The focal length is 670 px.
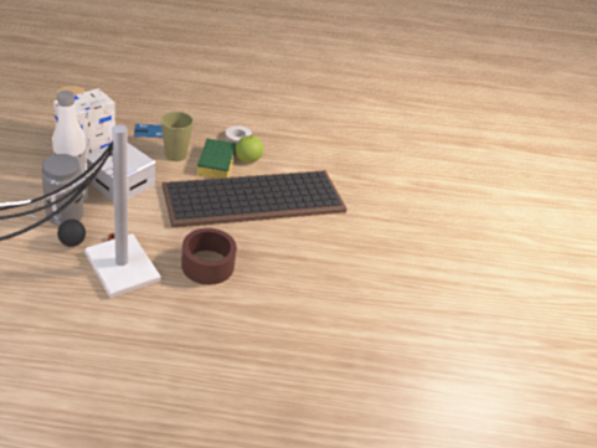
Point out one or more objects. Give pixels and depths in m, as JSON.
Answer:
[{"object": "keyboard", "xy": [251, 197], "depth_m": 1.346}, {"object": "jar", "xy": [56, 178], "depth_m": 1.147}, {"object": "ball", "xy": [71, 232], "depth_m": 1.156}, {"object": "cup", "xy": [176, 137], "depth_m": 1.377}]

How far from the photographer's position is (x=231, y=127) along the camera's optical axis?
5.009 ft

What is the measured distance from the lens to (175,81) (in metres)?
1.69

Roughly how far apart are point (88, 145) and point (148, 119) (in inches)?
10.11

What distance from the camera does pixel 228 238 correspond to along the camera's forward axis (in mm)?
1200

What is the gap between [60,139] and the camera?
1181 millimetres

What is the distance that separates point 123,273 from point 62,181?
199 mm

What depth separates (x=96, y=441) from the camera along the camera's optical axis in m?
0.92

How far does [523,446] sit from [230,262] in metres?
0.52

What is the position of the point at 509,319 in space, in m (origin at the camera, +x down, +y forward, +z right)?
(0.164, 1.227, 0.363)

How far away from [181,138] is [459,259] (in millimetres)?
605

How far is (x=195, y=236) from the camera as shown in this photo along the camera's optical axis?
1.20 m

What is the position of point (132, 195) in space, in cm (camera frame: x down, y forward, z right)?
(-5.6, 131.5, -33.3)

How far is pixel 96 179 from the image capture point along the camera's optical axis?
51.35 inches

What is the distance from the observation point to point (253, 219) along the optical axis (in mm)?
1315
